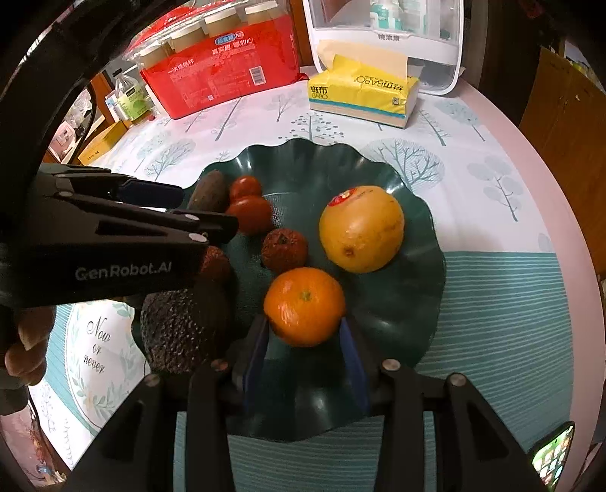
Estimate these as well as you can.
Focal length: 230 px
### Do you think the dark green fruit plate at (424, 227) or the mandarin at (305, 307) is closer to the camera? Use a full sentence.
Looking at the dark green fruit plate at (424, 227) and the mandarin at (305, 307), what sits nearer the lens is the mandarin.

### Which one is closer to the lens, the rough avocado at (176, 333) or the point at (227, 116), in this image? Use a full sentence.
Of the two, the rough avocado at (176, 333) and the point at (227, 116), the one nearest the camera is the rough avocado at (176, 333).

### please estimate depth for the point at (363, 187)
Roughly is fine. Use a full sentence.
In camera coordinates, the point at (363, 187) has a depth of 125 mm.

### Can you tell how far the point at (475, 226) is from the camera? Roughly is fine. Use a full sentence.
Relative to the camera, the point at (475, 226) sits at a depth of 160 mm.

